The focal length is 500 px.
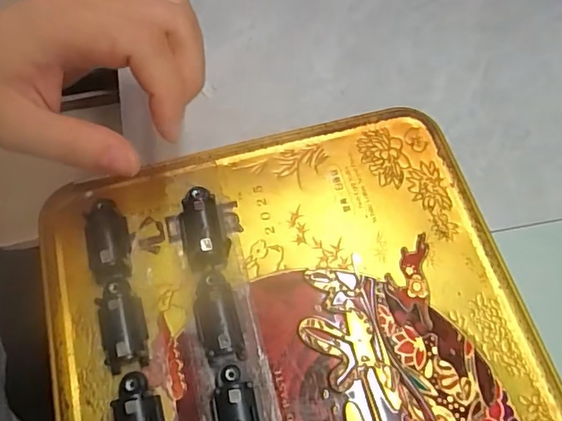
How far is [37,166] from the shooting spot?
76.9cm

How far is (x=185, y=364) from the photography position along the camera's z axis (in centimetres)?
20.3

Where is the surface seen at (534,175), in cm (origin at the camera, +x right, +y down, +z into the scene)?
(12.5, -1.8, 25.7)

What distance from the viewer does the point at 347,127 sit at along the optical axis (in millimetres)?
245

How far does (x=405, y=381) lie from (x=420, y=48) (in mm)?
179

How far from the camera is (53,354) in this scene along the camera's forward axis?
20.1 centimetres

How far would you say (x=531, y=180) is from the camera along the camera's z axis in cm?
25.6

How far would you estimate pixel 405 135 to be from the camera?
0.806 ft

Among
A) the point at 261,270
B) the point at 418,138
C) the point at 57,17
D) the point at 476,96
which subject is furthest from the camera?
the point at 476,96

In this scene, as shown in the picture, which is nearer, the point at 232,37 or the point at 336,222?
the point at 336,222

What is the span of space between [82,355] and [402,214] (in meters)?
0.150

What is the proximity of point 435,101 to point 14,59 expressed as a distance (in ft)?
0.661

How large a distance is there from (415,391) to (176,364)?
94mm

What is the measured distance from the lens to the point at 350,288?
21.7 centimetres

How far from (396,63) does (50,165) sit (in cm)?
65.4

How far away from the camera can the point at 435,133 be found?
246mm

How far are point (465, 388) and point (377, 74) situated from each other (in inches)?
6.31

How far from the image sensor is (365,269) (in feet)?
0.723

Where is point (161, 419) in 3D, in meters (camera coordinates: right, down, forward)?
(-0.045, 0.079, 0.192)

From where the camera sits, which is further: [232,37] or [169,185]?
[232,37]

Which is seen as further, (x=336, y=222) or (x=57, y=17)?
(x=336, y=222)

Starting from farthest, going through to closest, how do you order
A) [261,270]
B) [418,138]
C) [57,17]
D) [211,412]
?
[418,138]
[261,270]
[211,412]
[57,17]

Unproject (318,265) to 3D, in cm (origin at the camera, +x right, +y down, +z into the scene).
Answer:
(1.6, 2.4, 22.1)
